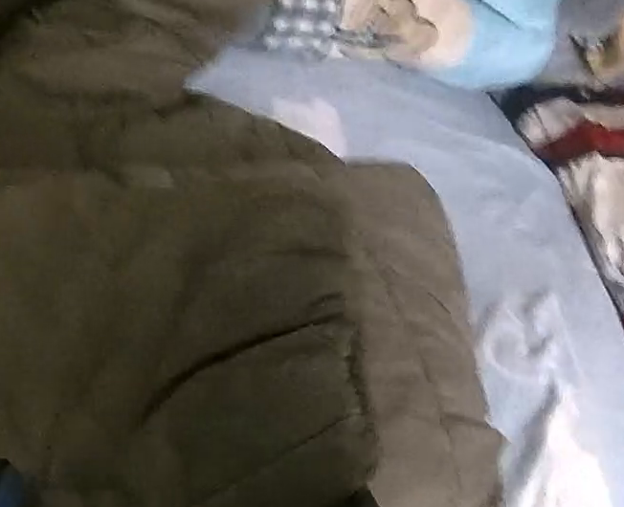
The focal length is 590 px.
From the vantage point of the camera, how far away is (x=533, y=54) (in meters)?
0.56

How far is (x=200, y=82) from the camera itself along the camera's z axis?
39.8cm

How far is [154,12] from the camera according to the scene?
0.941 ft

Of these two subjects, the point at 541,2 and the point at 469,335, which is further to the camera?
the point at 541,2

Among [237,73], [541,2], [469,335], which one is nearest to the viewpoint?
[469,335]

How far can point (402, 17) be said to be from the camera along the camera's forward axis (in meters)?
0.49

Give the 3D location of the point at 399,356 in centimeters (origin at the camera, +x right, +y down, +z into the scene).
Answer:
(3.5, 3.9, 22.5)

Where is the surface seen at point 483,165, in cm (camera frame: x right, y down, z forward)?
(16.5, -8.4, 54.1)

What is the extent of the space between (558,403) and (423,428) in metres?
0.19

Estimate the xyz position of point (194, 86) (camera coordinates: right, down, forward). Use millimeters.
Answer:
(-77, -117, 393)

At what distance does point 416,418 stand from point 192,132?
0.621ft

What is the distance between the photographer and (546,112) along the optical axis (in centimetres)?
65.9

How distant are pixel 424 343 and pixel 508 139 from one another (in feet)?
1.52

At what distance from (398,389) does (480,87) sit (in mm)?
474

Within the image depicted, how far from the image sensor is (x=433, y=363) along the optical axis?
235 mm

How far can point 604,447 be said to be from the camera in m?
0.37

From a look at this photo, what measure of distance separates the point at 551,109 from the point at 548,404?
1.405ft

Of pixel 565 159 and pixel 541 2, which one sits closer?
pixel 541 2

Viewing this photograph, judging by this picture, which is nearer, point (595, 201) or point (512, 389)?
point (512, 389)

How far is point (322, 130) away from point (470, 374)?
0.24m

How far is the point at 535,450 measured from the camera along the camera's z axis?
12.60 inches

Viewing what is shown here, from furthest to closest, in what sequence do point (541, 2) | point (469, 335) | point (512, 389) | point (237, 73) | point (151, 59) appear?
point (541, 2), point (237, 73), point (512, 389), point (151, 59), point (469, 335)

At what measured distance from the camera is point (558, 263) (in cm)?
50.4
